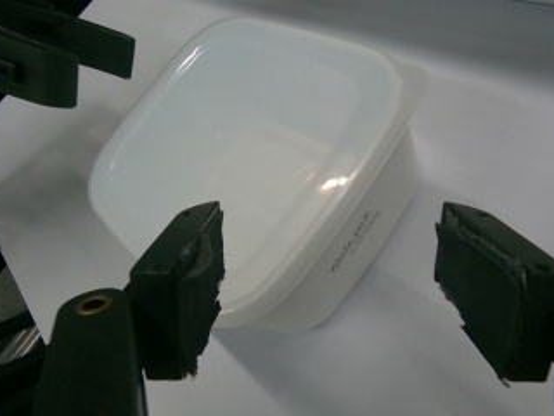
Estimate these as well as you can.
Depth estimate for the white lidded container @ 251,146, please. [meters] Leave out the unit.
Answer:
0.141
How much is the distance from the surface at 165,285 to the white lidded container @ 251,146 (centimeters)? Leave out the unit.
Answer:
8.2
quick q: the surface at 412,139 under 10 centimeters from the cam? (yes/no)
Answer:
no
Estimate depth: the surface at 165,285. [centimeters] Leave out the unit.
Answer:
6.8
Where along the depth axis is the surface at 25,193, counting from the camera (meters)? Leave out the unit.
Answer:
0.328
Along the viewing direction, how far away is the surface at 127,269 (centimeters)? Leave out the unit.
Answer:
23.7
